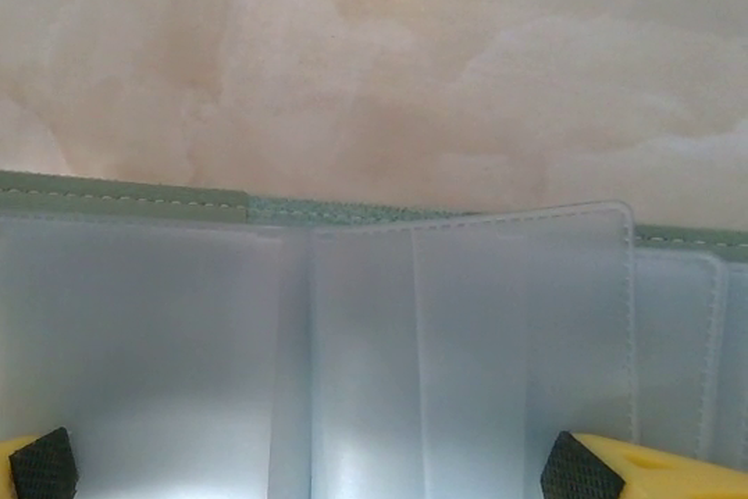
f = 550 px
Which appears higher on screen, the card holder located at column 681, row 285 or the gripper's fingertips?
In the shot, the card holder located at column 681, row 285 appears higher than the gripper's fingertips.
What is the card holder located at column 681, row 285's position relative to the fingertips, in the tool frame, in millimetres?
Getting the fingertips onto the card holder located at column 681, row 285 requires moving 62 millimeters to the right, 30 millimeters up and 9 millimeters forward.
